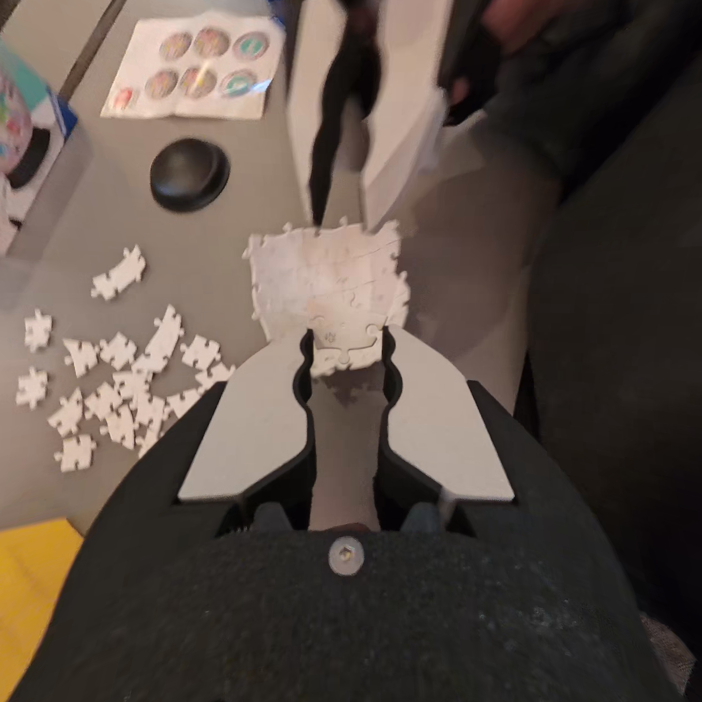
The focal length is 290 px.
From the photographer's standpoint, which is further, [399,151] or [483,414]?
[399,151]

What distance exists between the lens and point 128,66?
0.37 metres

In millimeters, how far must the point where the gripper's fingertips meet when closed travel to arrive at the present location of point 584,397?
158

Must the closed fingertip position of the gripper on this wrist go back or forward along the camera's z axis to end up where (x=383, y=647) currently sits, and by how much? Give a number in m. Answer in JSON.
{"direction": "back", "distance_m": 0.103}

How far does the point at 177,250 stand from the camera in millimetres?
303

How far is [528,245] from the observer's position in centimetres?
25.8

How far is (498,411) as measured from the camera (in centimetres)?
8.2

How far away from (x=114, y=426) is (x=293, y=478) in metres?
0.29

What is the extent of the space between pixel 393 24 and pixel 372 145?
4.1 cm

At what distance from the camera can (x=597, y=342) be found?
17.7cm

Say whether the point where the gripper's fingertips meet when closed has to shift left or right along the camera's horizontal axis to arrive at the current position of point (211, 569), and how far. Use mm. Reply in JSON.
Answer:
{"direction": "left", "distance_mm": 21}

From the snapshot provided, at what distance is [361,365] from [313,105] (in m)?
0.12

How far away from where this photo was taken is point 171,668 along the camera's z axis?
0.04m

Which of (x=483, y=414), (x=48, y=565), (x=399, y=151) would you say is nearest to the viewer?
(x=483, y=414)

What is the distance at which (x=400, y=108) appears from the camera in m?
0.12

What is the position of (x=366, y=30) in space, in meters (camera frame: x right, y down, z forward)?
(0.007, -0.141, 0.130)

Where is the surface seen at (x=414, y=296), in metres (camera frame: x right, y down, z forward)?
(0.056, -0.048, 0.261)

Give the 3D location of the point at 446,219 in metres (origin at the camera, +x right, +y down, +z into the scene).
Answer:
(0.088, -0.122, 0.273)

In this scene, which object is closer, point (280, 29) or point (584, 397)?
point (584, 397)

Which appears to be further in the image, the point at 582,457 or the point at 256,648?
the point at 582,457

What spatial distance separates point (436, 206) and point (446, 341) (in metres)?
0.13

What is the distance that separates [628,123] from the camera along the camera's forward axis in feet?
0.68

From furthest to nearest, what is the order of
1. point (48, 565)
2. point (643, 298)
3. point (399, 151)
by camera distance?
point (48, 565) > point (643, 298) > point (399, 151)

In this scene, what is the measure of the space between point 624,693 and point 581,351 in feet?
0.63

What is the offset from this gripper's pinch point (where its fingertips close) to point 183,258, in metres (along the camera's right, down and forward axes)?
(-0.169, -0.084, 0.157)

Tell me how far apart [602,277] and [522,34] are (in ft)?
0.46

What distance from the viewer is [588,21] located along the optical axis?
16.6 cm
